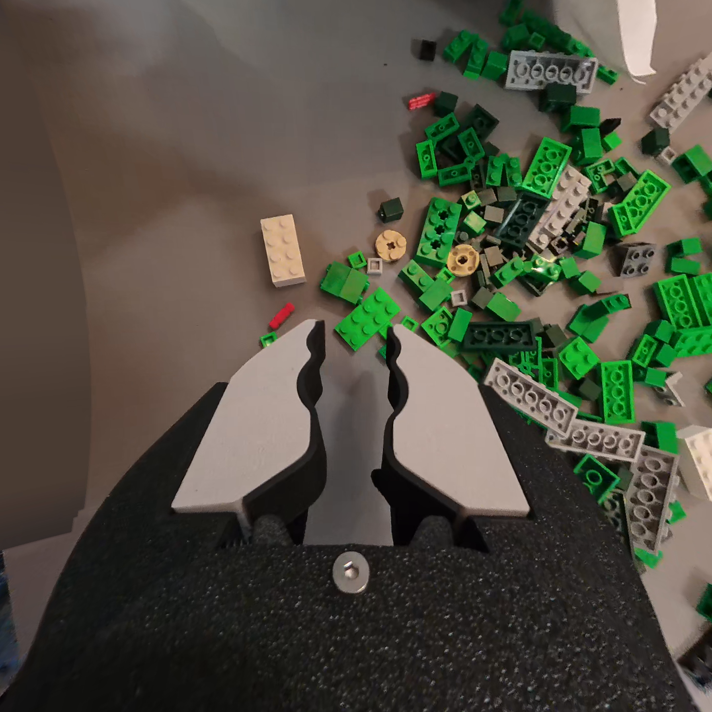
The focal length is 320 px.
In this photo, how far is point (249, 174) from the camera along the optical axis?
167 mm

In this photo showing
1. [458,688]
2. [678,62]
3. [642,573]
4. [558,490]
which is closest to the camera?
[458,688]

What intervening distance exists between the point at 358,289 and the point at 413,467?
107mm

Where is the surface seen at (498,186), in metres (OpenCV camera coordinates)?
(0.075, -0.089, 0.167)

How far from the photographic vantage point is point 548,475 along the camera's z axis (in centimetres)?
6.9

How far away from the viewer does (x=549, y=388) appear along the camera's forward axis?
15.8 centimetres

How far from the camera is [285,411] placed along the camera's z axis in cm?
8.4

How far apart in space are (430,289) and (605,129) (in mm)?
134

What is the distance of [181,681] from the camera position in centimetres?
4.0

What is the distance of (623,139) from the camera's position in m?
0.179

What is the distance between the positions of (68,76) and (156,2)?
0.201 ft

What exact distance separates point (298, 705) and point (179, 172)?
0.674ft

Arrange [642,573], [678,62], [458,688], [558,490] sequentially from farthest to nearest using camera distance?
[678,62]
[642,573]
[558,490]
[458,688]

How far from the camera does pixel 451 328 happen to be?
160 millimetres

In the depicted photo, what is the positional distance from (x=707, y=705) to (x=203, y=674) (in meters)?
0.266

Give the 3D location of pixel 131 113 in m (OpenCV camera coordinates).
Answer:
(-0.117, -0.127, 0.165)

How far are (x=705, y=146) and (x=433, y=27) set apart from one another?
6.61 inches

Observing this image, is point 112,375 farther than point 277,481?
Yes

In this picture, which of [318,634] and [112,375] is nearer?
[318,634]

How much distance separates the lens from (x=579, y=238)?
6.53 inches

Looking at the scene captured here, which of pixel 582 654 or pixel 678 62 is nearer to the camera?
pixel 582 654

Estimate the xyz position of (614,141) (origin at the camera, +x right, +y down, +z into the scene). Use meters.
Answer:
(0.143, -0.118, 0.175)

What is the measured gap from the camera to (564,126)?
0.173 meters
